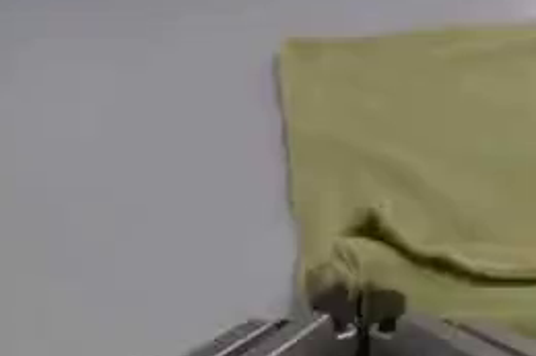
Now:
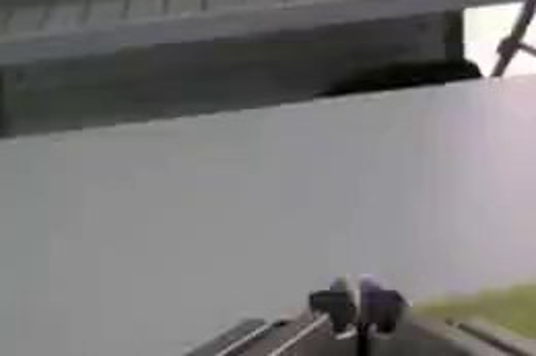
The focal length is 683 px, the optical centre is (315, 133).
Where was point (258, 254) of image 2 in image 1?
[285, 17]
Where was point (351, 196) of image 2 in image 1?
out of view
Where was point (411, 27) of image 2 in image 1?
out of view
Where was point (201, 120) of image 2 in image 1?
out of view
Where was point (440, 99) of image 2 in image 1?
out of view
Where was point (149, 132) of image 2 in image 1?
out of view
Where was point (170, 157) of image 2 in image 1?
out of view
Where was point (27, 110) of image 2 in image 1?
out of view
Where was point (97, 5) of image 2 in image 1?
out of view
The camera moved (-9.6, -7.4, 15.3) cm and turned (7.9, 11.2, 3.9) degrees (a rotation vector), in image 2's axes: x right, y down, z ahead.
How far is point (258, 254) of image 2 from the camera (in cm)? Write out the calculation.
In image 1: (285, 17)
Lens distortion: small
Corrected for the turn = (285, 17) rotated by (-7.9, -11.2, -3.9) degrees = (145, 117)
Parallax in y = 117 - 254 = -137 px
Pixels from centre = 117 - 133 = -16 px
Depth = (focal length * move down - pixels from centre * move ahead) / parallax = (683 * (-7.4) - (-16) * 15.3) / (-137) = (-5054.2 - (-244.8)) / (-137) = -4809.4 / (-137) = 35.1 cm
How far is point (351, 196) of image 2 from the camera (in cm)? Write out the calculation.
In image 1: out of view, so can't triangulate
Depth: about 39.4 cm
